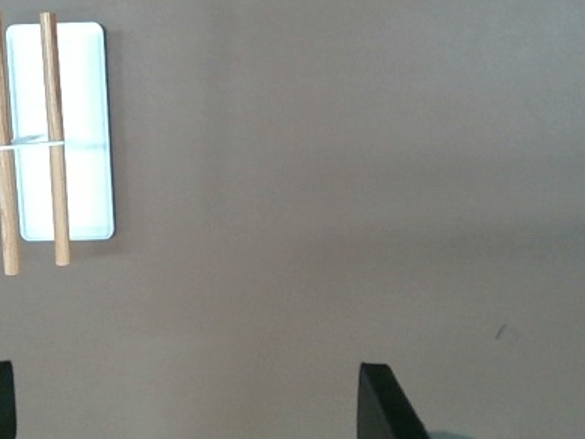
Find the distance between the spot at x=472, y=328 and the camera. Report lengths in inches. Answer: 28.1 inches.
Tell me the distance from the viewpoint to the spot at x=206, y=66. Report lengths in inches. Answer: 24.5 inches.
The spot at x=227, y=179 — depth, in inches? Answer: 25.6 inches.
